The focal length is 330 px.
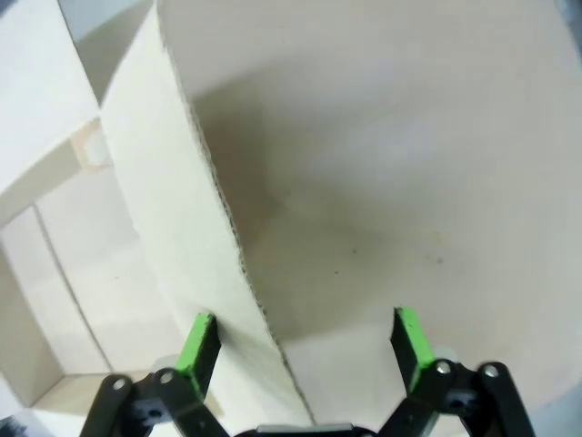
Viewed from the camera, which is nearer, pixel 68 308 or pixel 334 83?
pixel 334 83

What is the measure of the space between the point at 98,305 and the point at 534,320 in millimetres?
500

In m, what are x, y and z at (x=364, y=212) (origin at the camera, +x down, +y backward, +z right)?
(-0.012, -0.280, 0.063)

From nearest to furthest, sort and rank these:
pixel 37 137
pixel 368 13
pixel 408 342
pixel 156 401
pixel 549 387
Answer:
pixel 156 401, pixel 408 342, pixel 37 137, pixel 368 13, pixel 549 387

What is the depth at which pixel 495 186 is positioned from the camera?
10.22 inches

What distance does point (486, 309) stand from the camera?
286 millimetres

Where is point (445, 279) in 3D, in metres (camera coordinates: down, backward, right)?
(0.049, -0.284, 0.145)

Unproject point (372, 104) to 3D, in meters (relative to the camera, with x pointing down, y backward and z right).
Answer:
(-0.103, -0.259, 0.068)

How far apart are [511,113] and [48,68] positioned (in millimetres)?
380

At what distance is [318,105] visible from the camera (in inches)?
10.42

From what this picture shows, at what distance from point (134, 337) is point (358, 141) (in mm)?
323

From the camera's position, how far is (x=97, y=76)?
0.277m

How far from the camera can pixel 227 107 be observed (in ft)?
0.897

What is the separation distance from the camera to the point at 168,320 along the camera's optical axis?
327mm

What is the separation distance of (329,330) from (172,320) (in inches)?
6.51

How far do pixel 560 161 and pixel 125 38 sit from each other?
1.484 feet

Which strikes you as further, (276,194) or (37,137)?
(276,194)

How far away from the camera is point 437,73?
0.805 feet

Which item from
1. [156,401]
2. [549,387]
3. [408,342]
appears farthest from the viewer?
[549,387]

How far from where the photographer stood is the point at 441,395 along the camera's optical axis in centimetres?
8.4

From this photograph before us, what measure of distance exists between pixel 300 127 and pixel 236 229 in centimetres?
10.7

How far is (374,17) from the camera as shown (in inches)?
9.48

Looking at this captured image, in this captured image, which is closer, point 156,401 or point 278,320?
point 156,401
